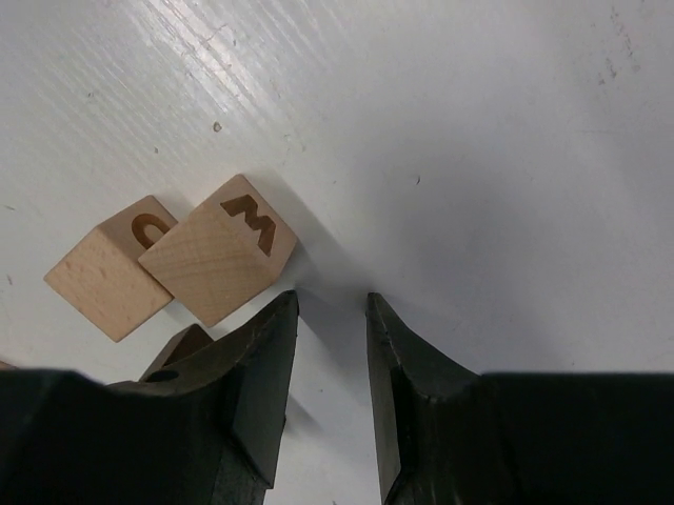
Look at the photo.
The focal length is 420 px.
- From the camera, how far is the spot at pixel (224, 392) (cm)? A rough figure will do. Digits only.
= 7
- From the camera, how far is the spot at pixel (536, 255) (cm)? A rough figure will do. Digits only.
= 13
- From the camera, how far is the spot at pixel (52, 138) (cm)? A rough figure will do. Digits only.
= 14
- From the camera, how far is the spot at pixel (526, 62) (cm)? A rough figure will do. Digits only.
= 11
- From the camera, how far is the spot at pixel (106, 18) (cm)? A rough figure will do. Digits only.
= 12
